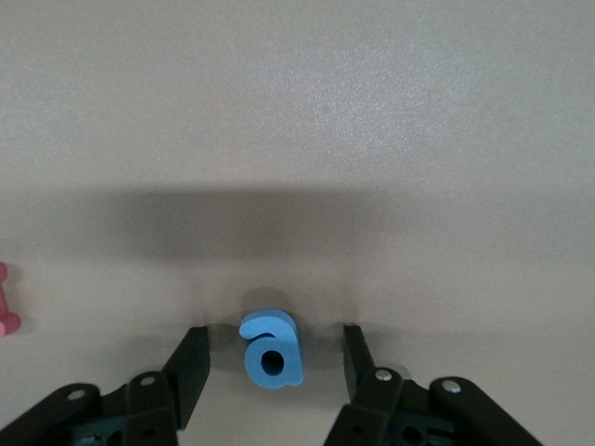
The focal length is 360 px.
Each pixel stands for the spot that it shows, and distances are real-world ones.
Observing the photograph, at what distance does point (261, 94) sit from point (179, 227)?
62 millimetres

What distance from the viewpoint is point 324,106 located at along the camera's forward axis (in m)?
0.139

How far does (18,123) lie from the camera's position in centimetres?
14.0

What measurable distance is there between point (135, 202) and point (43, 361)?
0.272ft

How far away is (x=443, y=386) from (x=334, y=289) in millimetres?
56

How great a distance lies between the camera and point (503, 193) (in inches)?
5.66

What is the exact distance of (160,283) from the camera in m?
0.150

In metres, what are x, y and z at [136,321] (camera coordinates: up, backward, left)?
(-0.041, -0.152, 0.070)

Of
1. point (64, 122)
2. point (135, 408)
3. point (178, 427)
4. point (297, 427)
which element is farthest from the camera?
point (297, 427)

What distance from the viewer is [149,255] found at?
0.148m

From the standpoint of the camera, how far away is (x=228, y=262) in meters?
0.148

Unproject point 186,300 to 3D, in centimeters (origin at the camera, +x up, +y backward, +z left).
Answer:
(-3.2, -15.1, 4.8)

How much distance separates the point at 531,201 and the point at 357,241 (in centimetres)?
7.2

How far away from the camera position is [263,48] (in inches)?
5.35

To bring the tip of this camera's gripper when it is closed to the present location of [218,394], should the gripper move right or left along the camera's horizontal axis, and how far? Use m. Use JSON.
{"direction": "left", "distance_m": 0.025}

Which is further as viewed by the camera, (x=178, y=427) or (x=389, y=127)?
(x=389, y=127)

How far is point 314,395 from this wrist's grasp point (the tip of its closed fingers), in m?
0.024

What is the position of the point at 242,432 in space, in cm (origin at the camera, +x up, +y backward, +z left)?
(-9.4, -16.0, 2.6)

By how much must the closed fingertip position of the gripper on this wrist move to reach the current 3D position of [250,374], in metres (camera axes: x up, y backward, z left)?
(0.000, 0.021, 0.009)

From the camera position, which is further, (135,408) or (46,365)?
(46,365)

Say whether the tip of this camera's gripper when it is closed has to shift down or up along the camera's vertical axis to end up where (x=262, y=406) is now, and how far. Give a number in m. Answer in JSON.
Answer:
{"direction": "down", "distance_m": 0.021}

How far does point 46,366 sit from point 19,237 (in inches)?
2.27

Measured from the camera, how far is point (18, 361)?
15.5cm

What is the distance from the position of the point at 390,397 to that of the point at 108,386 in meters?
0.126

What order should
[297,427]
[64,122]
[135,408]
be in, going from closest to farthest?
[135,408] < [64,122] < [297,427]

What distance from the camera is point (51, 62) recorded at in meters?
0.136
